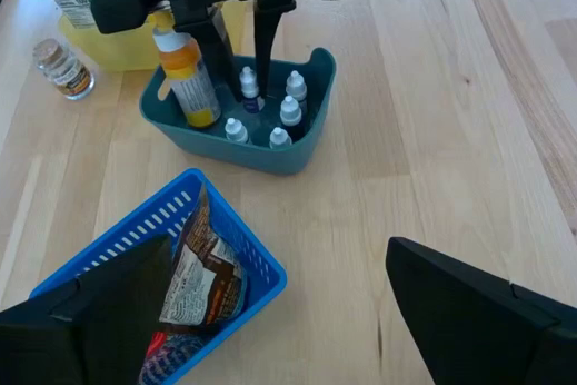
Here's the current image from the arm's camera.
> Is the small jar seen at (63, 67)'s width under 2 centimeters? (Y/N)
N
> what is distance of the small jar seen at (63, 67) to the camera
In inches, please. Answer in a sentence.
The camera sees the small jar seen at (63, 67) at a depth of 15.1 inches.
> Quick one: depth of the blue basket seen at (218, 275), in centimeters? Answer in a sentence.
In camera coordinates, the blue basket seen at (218, 275) has a depth of 24.1 centimeters.
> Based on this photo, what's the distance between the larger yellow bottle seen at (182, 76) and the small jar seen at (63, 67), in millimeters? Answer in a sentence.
From the larger yellow bottle seen at (182, 76) to the small jar seen at (63, 67) it is 170 millimeters.
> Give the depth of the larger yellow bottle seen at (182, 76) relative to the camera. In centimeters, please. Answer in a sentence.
The larger yellow bottle seen at (182, 76) has a depth from the camera of 29.9 centimeters.
